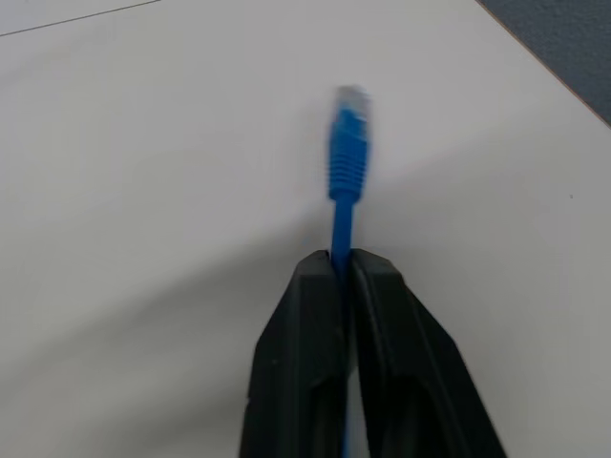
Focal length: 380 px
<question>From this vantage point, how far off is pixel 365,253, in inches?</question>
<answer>3.5 in.</answer>
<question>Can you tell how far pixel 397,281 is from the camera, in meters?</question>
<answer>It's 0.074 m away.</answer>
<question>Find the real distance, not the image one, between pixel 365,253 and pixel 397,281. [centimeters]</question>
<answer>I get 1.7 cm.</answer>
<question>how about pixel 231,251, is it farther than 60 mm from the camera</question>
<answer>Yes.</answer>
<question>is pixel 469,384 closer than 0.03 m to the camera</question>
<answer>No.</answer>
